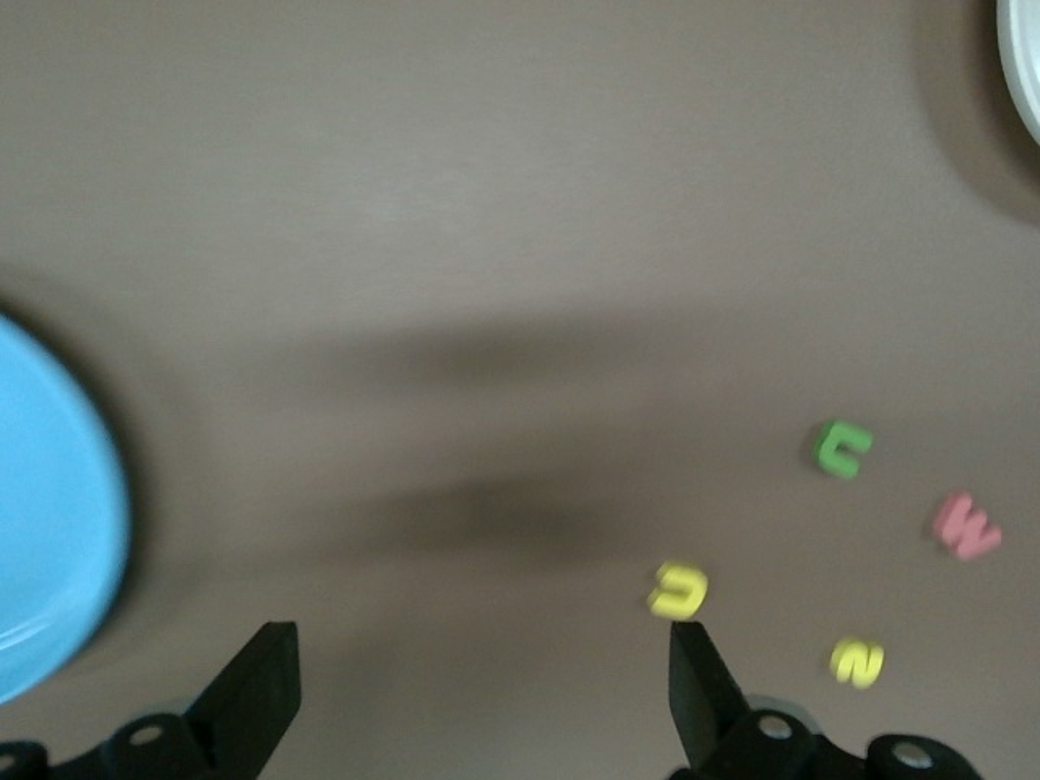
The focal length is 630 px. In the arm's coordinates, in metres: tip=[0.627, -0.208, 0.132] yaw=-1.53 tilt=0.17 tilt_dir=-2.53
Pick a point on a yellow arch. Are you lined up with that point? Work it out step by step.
Yellow arch: pixel (680, 589)
Where the gripper would land: (475, 462)
Offset right in the picture ≈ 0.102 m
Offset up in the picture ≈ -0.072 m
Picture right, in the arm's axes = (cos(yaw), sin(yaw)) = (cos(-1.53), sin(-1.53)) = (0.041, -0.999)
Picture up, in the arm's axes = (-sin(yaw), cos(yaw)) = (0.999, 0.041)
Move = offset right × picture right + offset up × picture up = 0.102 × (0.041, -0.999) + (-0.072) × (0.999, 0.041) = (-0.068, -0.105) m
Goal = tip + move = (0.627, -0.208) + (-0.068, -0.105) = (0.559, -0.313) m
Length of the move = √((-0.068)² + (-0.105)²) = 0.125 m
Lined up (within 0.02 m)? 0.125 ≥ 0.02, so no
